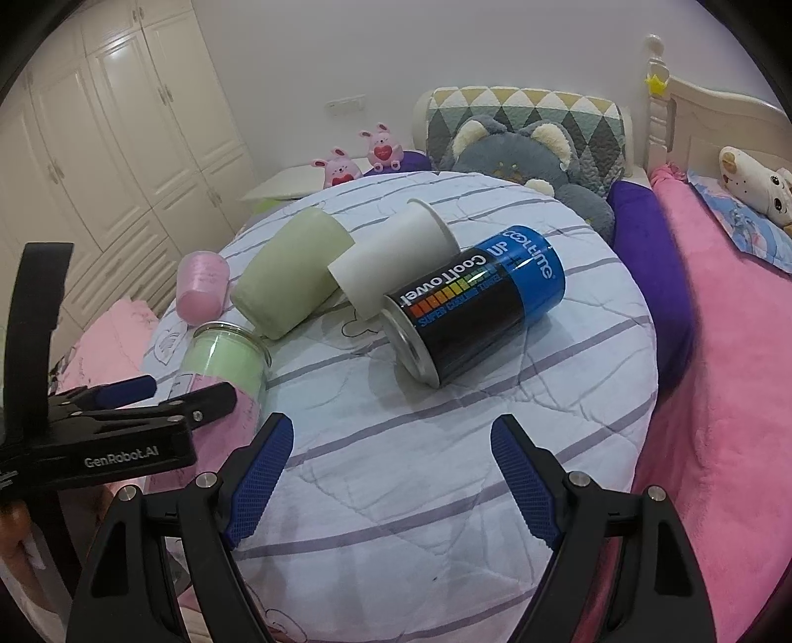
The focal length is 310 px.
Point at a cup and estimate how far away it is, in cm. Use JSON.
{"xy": [408, 246], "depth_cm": 20.9}
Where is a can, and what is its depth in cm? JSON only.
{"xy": [452, 313], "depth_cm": 15.7}
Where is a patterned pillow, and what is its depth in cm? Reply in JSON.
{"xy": [592, 121], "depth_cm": 57.7}
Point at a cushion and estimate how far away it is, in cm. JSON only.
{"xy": [644, 246], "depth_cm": 41.7}
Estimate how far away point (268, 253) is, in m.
0.234
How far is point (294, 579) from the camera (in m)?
0.125
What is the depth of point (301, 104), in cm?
120.1
